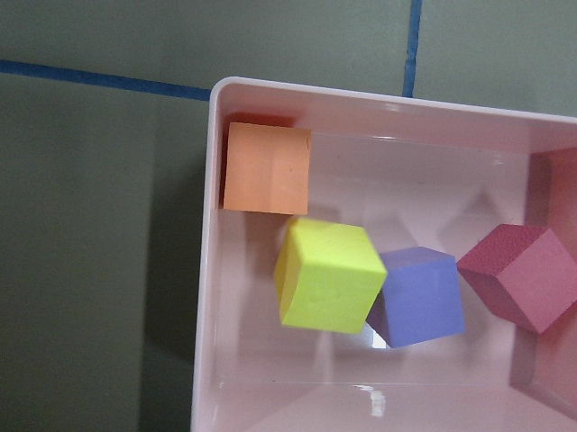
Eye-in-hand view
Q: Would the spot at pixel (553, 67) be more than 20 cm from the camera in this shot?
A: yep
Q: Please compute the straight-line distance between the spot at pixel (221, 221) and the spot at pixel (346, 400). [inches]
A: ~7.3 in
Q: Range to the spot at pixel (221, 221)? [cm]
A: ~33.4 cm
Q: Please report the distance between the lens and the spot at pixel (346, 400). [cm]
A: ~35.8 cm
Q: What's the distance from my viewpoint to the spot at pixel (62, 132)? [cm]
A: ~34.1 cm
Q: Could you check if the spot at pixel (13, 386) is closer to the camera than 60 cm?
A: yep
